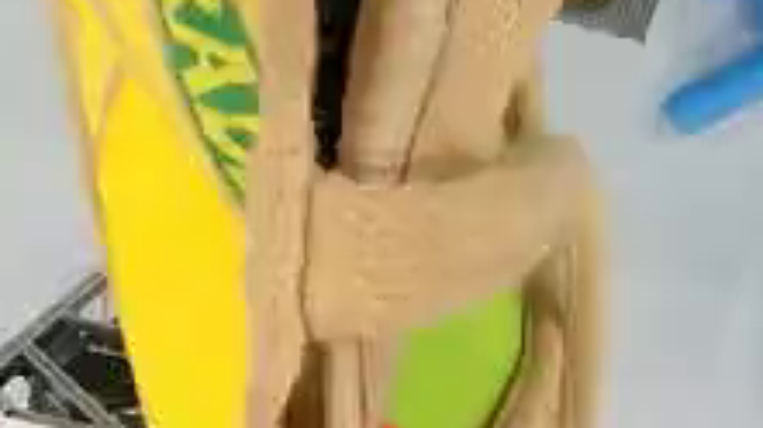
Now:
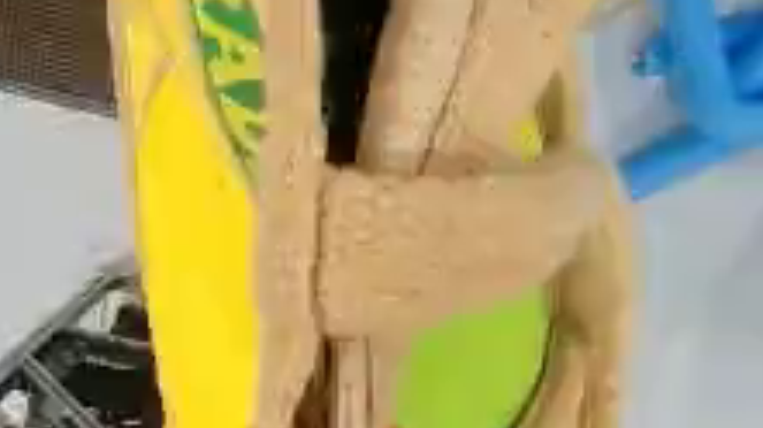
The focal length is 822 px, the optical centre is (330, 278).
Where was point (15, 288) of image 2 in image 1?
[65, 221]
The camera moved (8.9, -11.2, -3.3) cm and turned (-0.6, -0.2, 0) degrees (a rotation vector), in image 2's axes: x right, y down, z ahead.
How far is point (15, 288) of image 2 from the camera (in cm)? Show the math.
In image 1: (65, 221)
Lens distortion: small
With the camera's turn undone = (65, 221) rotated by (0.6, 0.2, 0) degrees = (68, 212)
Parallax in y = 212 - 288 = -76 px
Pixels from centre = 212 - 278 = -66 px
Depth = (focal length * move down - pixels from centre * move ahead) / parallax = (822 * (-11.2) - (-66) * (-3.3)) / (-76) = (-9206.4 - 217.8) / (-76) = -9424.2 / (-76) = 124.0 cm
